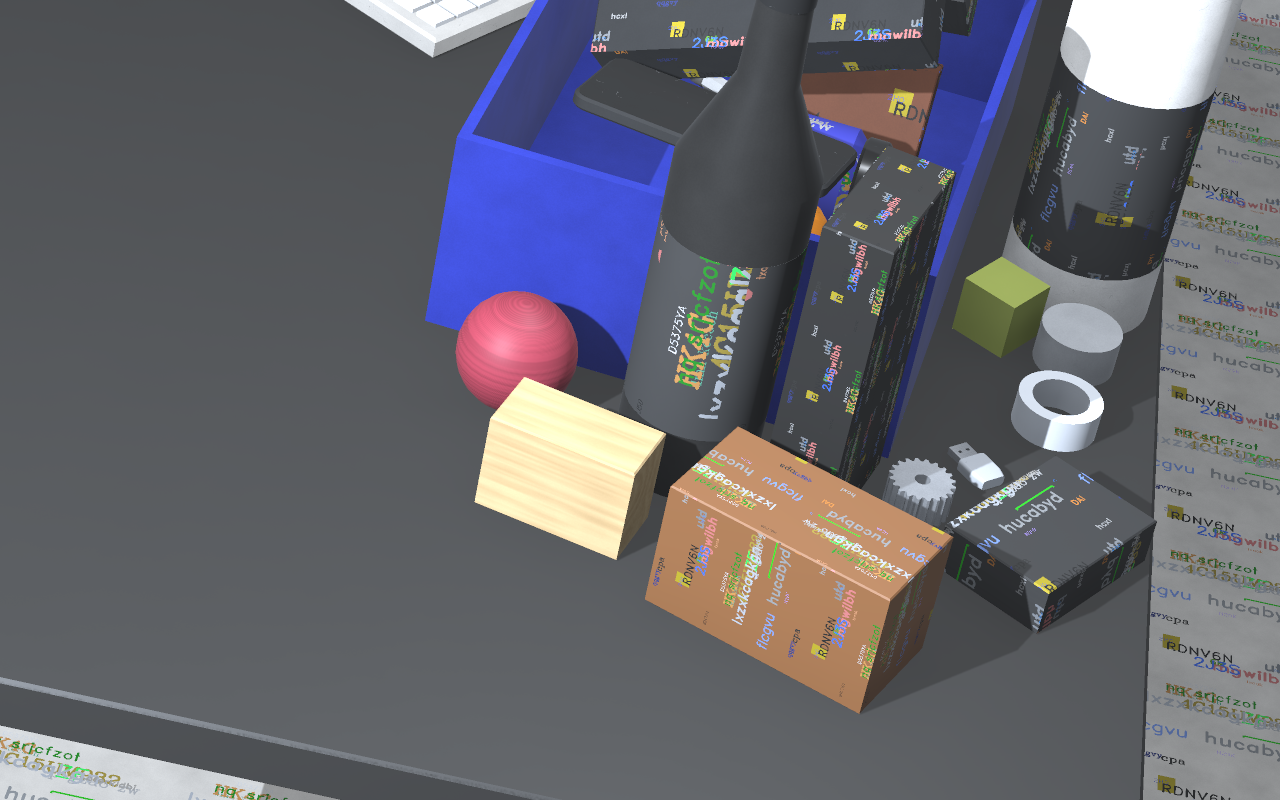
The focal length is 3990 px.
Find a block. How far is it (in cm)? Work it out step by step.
Position in the image: (1001, 307)
Endpoints: (978, 343), (1023, 270)
Apparent size = √((1023 - 978)² + (343 - 270)²) = 86 px
Physical size ≈ 4.8 cm
Depth = focal length × physical size / apparent size = 3990 × 4.8 / 86 = 222.7 cm
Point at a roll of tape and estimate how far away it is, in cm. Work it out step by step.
Position in the image: (1053, 424)
Endpoints: (1016, 398), (1098, 423)
Apparent size = √((1098 - 1016)² + (423 - 398)²) = 86 px
Physical size ≈ 4.6 cm
Depth = focal length × physical size / apparent size = 3990 × 4.6 / 86 = 213.4 cm
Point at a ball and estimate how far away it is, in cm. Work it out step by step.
Position in the image: (515, 346)
Endpoints: (457, 362), (573, 331)
Apparent size = √((573 - 457)² + (362 - 331)²) = 120 px
Physical size ≈ 6.2 cm
Depth = focal length × physical size / apparent size = 3990 × 6.2 / 120 = 206.2 cm
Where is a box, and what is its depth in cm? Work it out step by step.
Position in the image: (1047, 543)
Endpoints: (1009, 485), (1086, 599)
Apparent size = √((1086 - 1009)² + (599 - 485)²) = 138 px
Physical size ≈ 7.4 cm
Depth = focal length × physical size / apparent size = 3990 × 7.4 / 138 = 214.0 cm
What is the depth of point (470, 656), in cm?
193.9
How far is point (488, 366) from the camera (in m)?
2.06
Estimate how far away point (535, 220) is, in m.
2.10
